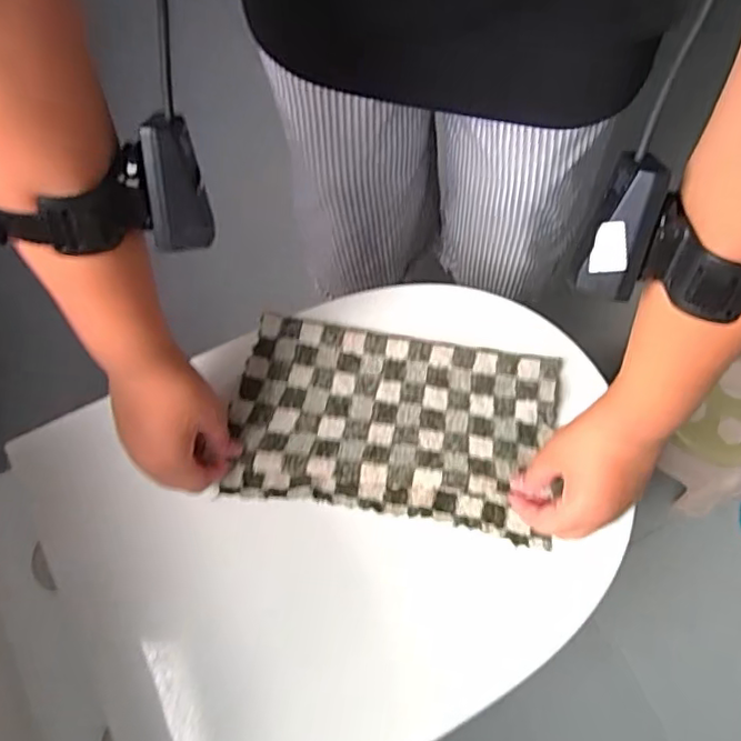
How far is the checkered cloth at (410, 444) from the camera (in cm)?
52.3
